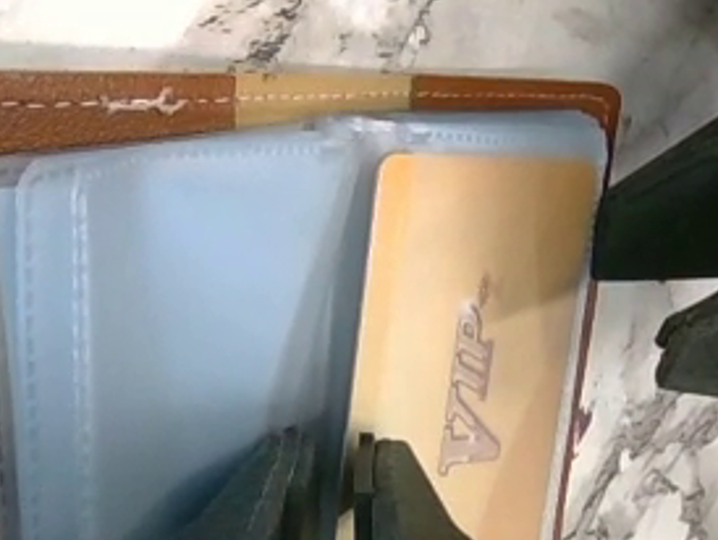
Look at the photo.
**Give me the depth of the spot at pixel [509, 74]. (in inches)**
7.2 in

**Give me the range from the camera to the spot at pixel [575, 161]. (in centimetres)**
17.2 cm

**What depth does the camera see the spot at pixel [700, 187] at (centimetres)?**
17.8 cm

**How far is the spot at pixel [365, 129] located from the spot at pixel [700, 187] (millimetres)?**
72 mm

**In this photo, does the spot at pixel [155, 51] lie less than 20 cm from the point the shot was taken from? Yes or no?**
yes

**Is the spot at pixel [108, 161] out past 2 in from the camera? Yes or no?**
yes

